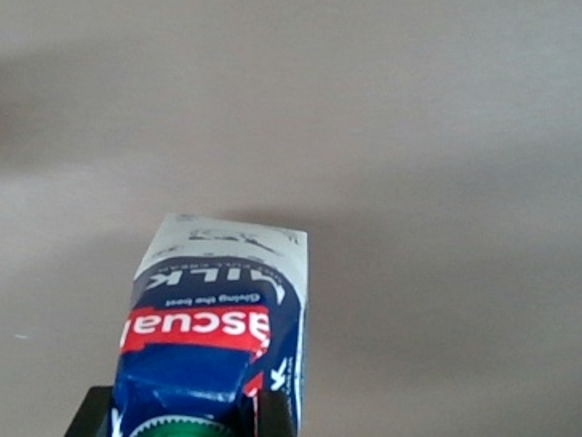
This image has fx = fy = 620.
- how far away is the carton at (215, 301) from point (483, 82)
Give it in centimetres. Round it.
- About 30 centimetres apart.
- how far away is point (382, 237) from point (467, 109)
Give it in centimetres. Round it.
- About 10 centimetres apart.
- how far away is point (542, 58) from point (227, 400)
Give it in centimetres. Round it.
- About 36 centimetres apart.
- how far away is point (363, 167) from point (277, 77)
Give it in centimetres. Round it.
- About 8 centimetres apart.
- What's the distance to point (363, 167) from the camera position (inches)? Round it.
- Point (363, 167) sits about 16 inches away.
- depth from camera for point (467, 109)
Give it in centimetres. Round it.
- Approximately 42 centimetres.
